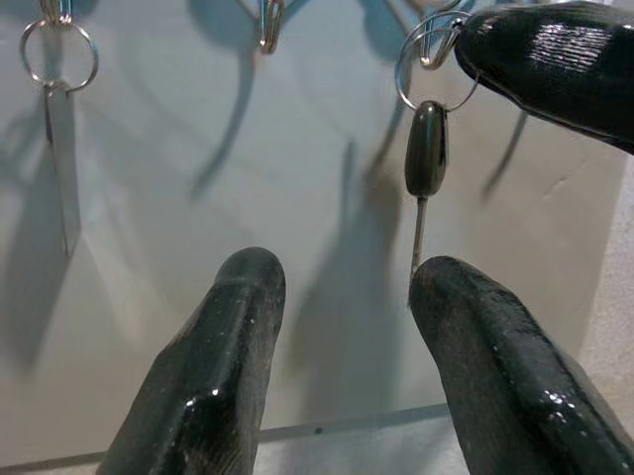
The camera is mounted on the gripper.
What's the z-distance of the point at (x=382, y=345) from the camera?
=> about 17.9 centimeters
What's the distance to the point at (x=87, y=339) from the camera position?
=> about 14.5 centimeters
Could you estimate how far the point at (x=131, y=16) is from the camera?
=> about 12.1 centimeters
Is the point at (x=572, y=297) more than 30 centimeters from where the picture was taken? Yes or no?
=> no
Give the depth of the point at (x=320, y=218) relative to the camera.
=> about 15.5 centimeters
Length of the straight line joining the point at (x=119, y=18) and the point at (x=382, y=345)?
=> about 15.7 centimeters
